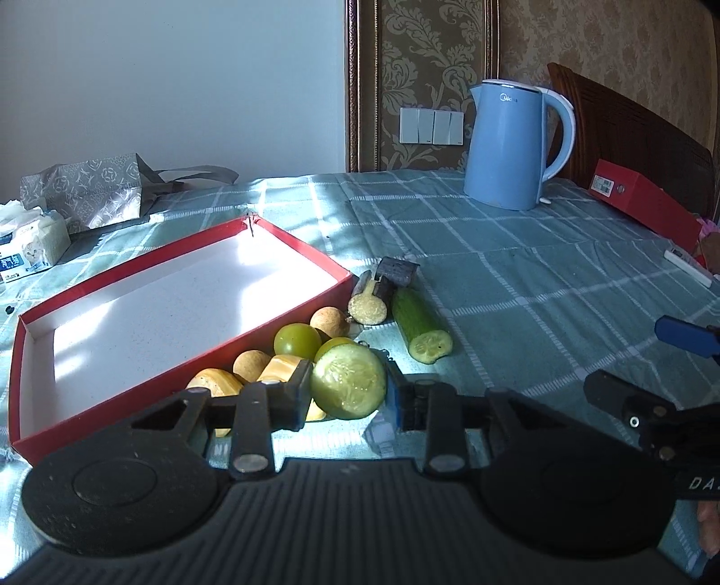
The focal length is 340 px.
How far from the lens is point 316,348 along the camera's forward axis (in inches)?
9.10

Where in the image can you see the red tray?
(178, 384)

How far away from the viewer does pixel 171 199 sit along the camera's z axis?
1.907 feet

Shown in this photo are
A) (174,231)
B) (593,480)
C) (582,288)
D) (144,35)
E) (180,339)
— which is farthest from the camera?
(144,35)

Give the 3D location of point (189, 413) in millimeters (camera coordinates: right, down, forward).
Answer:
(-43, 34, 78)

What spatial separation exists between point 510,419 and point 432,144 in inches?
32.25

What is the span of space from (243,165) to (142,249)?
1.460 feet

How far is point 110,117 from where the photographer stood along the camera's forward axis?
2.033 feet

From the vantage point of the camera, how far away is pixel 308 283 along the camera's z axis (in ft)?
1.070

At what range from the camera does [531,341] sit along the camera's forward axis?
266 mm

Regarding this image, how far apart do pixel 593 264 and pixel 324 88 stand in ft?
2.269

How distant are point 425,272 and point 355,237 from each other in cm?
11.5

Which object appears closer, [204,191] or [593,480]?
[593,480]

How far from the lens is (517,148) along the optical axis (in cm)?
49.8

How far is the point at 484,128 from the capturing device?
51.9 centimetres

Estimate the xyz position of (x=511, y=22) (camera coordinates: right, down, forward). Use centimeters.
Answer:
(46.6, -75.4, 65.1)

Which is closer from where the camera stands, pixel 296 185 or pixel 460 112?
pixel 296 185

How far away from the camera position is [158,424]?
0.073 meters
